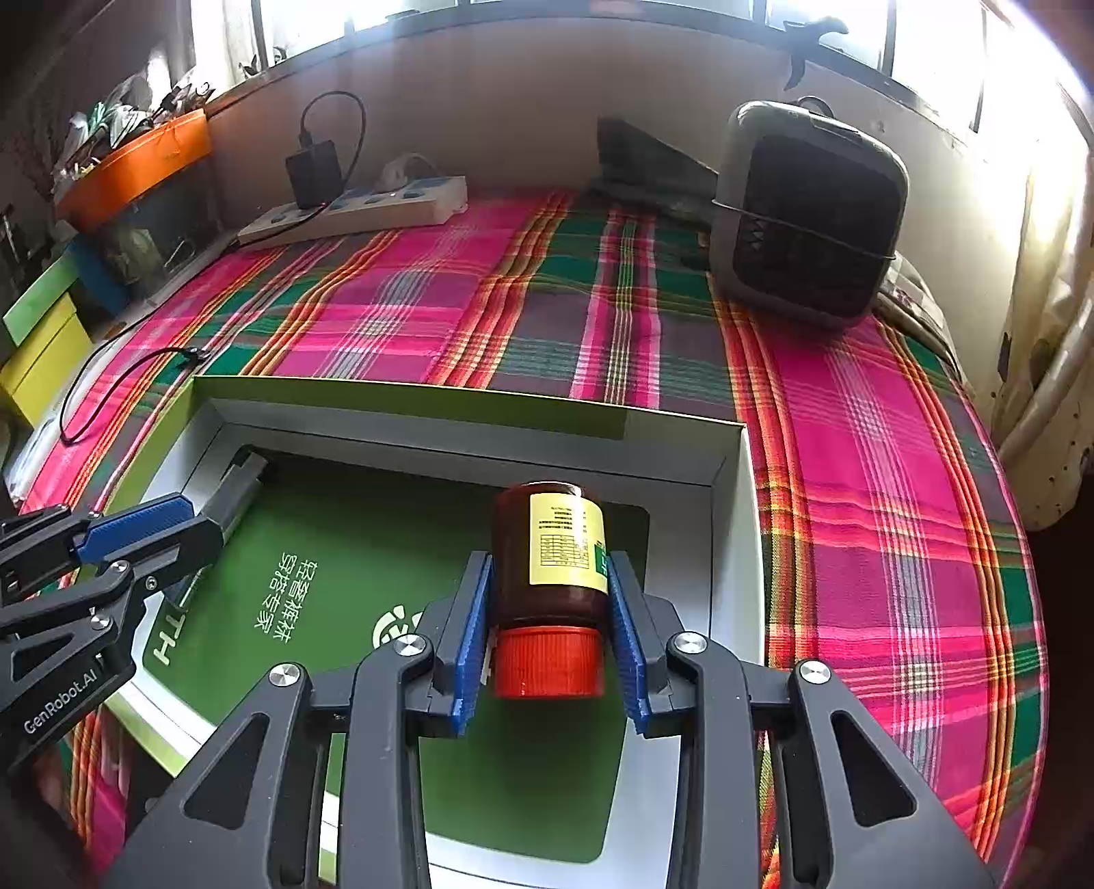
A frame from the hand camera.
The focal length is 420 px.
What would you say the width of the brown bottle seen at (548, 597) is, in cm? 2.8 cm
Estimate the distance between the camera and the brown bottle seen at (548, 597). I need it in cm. Maybe 9.3 cm.
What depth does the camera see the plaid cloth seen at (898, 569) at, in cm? The depth is 12.4 cm.
